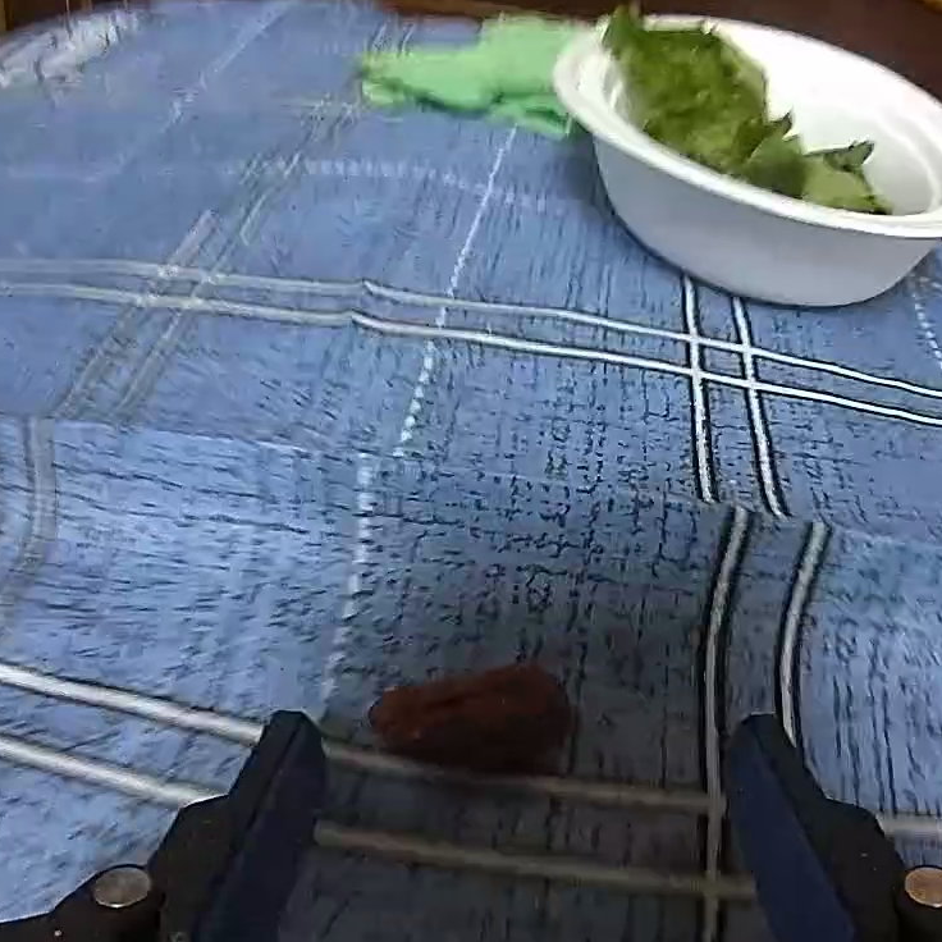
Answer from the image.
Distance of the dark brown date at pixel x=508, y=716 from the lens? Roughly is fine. Approx. 12 cm
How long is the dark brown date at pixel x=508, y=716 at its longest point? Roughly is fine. Approx. 3 cm
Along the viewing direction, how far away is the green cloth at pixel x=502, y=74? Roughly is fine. Approx. 31 cm
